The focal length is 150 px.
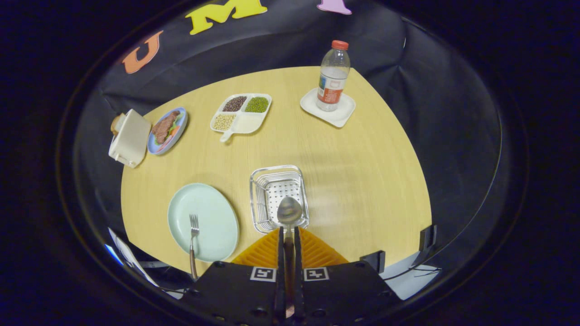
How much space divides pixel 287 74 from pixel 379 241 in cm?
65.4

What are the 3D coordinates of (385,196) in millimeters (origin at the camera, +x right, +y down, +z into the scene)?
(197, 75, 262)

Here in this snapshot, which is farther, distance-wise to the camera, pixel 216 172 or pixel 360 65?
pixel 360 65

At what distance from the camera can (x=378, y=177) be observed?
28.0 centimetres

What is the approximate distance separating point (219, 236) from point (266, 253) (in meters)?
0.218

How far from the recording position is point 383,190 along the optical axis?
0.880 feet

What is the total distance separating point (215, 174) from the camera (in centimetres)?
29.5

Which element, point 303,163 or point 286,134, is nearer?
point 303,163

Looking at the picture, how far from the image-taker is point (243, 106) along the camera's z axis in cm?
35.6

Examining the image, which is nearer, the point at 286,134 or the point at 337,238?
the point at 337,238

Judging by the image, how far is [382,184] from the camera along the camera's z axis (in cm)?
27.4

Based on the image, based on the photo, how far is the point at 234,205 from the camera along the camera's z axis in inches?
10.54

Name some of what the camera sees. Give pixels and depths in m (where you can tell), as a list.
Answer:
- wire cutlery holder [278,198]
- plate [212,212]: 0.255 m
- white coaster [340,117]: 0.339 m
- table [353,181]: 0.280 m

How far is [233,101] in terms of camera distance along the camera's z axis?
0.374 metres

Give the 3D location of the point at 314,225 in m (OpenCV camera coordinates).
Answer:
(0.037, 0.126, 0.249)

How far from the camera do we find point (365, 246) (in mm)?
222

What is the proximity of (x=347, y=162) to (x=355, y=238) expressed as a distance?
0.183m

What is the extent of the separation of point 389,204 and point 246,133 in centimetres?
38.2
